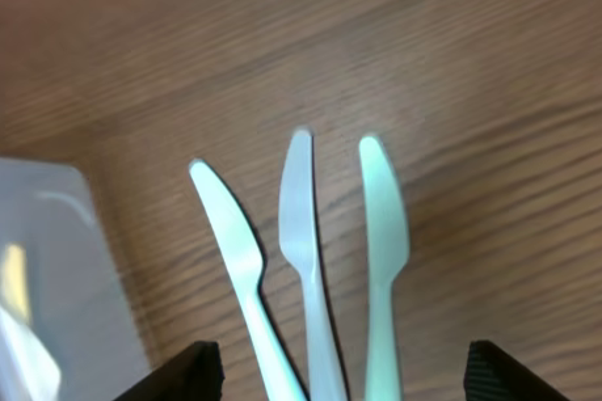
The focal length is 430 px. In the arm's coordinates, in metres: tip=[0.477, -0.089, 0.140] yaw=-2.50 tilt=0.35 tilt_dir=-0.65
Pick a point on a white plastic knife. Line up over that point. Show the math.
White plastic knife: pixel (388, 245)
Spot straight below the gripper: (365, 241)
Error right in the image ≈ 0.013 m
Error up in the image ≈ -0.002 m
Image right, in the arm's axes = (cos(yaw), sin(yaw)) = (cos(-2.50), sin(-2.50)) = (-0.801, -0.598)
Image up, in the arm's axes = (-sin(yaw), cos(yaw)) = (0.598, -0.801)
Move = error right · image right + error up · image up = 0.013 · (-0.801, -0.598) + (-0.002) · (0.598, -0.801) = (-0.012, -0.006) m
Target = tip + move = (0.477, -0.089) + (-0.012, -0.006) = (0.465, -0.095) m
Distance to move = √((-0.012)² + (-0.006)²) = 0.013 m
Lined up before the move (within 0.02 m)? 0.013 < 0.02, so yes
